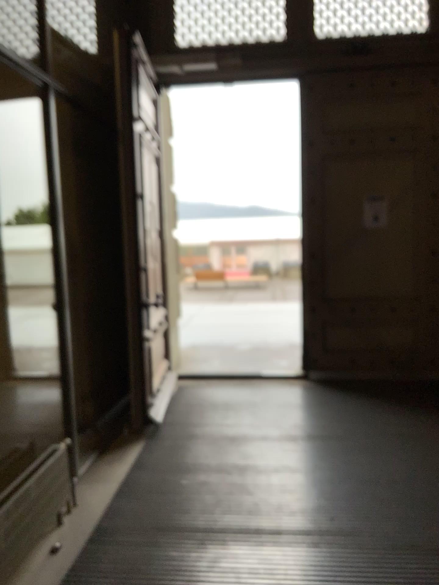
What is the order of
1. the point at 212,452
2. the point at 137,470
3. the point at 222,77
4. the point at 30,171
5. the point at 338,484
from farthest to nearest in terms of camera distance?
the point at 222,77, the point at 30,171, the point at 212,452, the point at 137,470, the point at 338,484

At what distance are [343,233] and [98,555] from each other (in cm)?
347

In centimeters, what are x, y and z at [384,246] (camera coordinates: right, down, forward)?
(155, -42, 472)

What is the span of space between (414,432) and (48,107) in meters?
3.18

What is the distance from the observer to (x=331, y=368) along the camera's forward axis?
4840 mm

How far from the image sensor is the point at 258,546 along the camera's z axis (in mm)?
2312

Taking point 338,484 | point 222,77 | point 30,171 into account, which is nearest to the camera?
point 338,484

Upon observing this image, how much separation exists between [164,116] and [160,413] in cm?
276

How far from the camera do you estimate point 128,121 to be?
3.41 meters

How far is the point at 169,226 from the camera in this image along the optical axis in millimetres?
4816

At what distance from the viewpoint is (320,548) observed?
7.49ft

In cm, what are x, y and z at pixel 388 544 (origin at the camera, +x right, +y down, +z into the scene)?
(78, 117, 230)

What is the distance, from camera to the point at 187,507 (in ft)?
8.69

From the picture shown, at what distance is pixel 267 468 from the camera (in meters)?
3.06

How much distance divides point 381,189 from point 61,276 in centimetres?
315

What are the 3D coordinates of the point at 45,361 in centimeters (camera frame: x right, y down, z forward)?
(-129, 52, 366)

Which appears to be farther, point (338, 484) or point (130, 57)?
point (130, 57)

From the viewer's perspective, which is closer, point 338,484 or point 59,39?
point 338,484

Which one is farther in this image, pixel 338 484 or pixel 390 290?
pixel 390 290

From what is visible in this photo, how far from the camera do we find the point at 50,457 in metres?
2.41

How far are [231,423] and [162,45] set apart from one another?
322 centimetres

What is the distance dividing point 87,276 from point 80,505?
5.91 ft

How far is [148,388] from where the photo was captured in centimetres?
396
